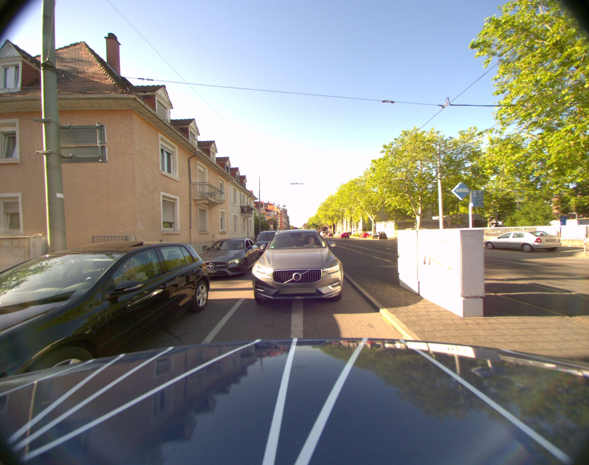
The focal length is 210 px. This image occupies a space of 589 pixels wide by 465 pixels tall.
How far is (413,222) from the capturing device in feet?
143

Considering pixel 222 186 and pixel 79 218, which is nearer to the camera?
pixel 79 218

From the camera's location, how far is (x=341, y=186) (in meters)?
62.7

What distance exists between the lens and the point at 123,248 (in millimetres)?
9171

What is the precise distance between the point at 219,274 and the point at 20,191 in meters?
10.4

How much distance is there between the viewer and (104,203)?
30.2 ft

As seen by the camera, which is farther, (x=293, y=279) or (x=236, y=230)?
(x=236, y=230)

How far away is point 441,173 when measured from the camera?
3029 cm

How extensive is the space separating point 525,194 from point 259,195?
4882 cm

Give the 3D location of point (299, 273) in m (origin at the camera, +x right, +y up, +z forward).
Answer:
(0.07, -0.73, 3.88)

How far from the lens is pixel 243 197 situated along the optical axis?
94.5ft

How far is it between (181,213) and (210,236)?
14.9 feet

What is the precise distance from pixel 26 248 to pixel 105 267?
592 centimetres

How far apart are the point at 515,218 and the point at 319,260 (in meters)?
32.3

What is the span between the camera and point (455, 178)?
27.6 meters

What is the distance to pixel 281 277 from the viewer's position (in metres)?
3.85

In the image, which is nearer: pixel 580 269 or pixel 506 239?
pixel 580 269

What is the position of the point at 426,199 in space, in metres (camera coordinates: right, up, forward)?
(20.47, 5.51, 32.30)

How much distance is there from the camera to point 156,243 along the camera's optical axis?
10.6 meters

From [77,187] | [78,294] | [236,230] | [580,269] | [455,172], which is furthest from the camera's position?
[455,172]

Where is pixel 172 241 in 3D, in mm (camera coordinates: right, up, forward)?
(-7141, -397, 11999)

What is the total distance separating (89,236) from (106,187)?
2310 millimetres

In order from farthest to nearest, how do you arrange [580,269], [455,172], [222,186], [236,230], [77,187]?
[455,172] > [236,230] > [222,186] > [77,187] > [580,269]
